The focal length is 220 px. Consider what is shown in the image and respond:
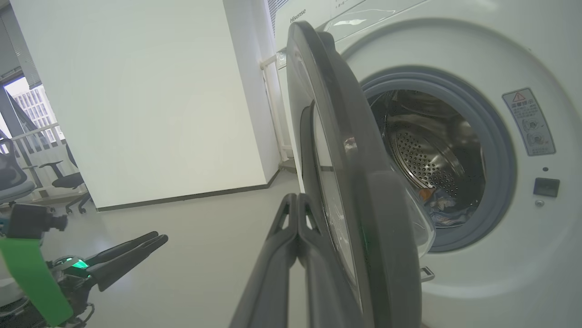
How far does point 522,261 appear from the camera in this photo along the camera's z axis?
11.37 inches

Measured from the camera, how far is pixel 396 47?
1.089ft

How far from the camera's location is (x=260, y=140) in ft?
6.510

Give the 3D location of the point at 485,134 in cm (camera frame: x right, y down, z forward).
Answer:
(26.1, -6.1, 28.5)

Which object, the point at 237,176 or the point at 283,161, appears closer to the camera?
the point at 237,176

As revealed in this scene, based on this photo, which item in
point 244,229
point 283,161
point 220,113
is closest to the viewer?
point 244,229

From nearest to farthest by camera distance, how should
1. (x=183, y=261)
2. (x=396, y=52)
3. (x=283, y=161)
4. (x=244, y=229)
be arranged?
(x=396, y=52) → (x=183, y=261) → (x=244, y=229) → (x=283, y=161)

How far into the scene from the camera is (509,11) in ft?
0.706

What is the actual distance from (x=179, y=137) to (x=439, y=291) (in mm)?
2084

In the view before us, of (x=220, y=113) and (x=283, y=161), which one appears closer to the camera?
(x=220, y=113)

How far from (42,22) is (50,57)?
12.24 inches

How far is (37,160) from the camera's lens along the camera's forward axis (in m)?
2.506

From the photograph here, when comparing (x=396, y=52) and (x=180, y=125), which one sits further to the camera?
(x=180, y=125)

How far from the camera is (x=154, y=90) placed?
188.1 cm

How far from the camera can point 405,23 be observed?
0.304 meters

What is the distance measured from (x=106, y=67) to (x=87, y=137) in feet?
2.284

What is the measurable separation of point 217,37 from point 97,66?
116.2 centimetres

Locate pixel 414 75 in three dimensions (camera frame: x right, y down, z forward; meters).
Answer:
(0.191, -0.160, 0.333)

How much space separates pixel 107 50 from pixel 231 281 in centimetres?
215.7

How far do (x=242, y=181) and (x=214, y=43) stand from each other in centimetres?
108.3

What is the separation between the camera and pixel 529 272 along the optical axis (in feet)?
0.927

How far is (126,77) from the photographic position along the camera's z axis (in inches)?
73.77

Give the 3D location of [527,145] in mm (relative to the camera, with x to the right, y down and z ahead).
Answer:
(289, -43, 254)
